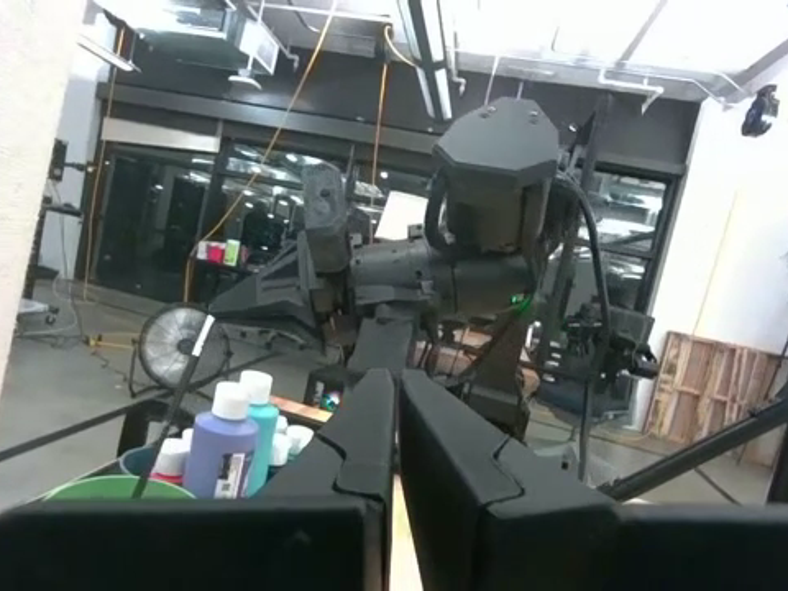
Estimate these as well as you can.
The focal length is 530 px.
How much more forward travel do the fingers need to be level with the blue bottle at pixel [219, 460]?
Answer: 23.5 centimeters
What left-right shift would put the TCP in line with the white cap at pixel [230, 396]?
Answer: left 11.0 centimeters
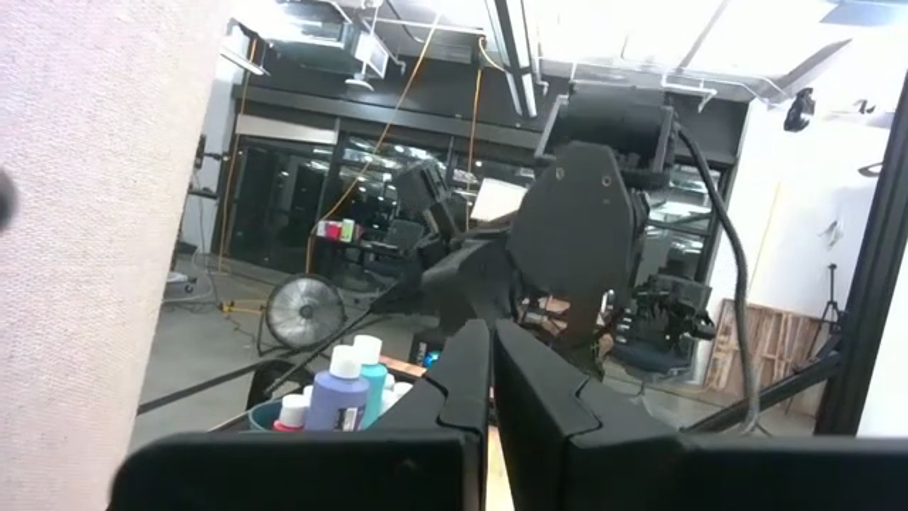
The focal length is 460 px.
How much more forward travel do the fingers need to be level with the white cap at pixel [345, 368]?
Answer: 25.6 centimeters
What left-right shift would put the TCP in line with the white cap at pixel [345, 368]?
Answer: left 11.1 centimeters
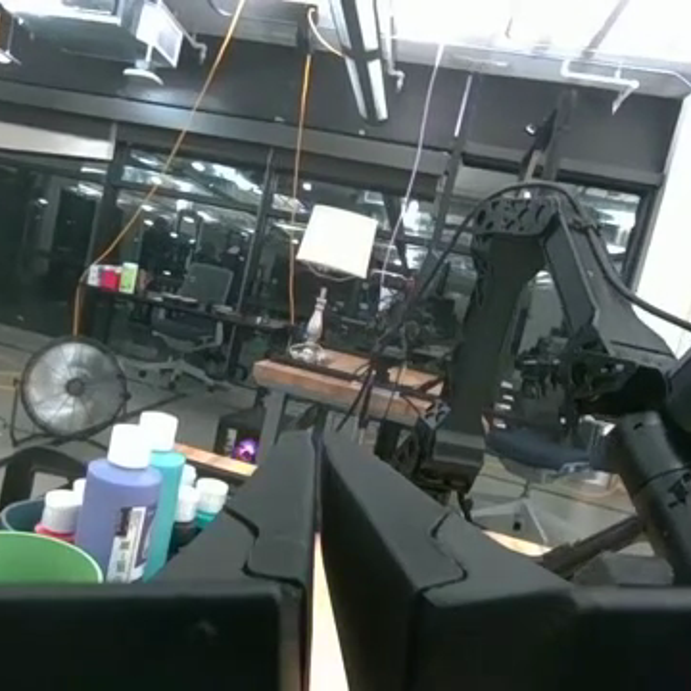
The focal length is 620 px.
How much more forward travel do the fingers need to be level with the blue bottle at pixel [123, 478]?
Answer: 27.8 centimeters
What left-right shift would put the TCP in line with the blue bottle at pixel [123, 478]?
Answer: left 11.3 centimeters
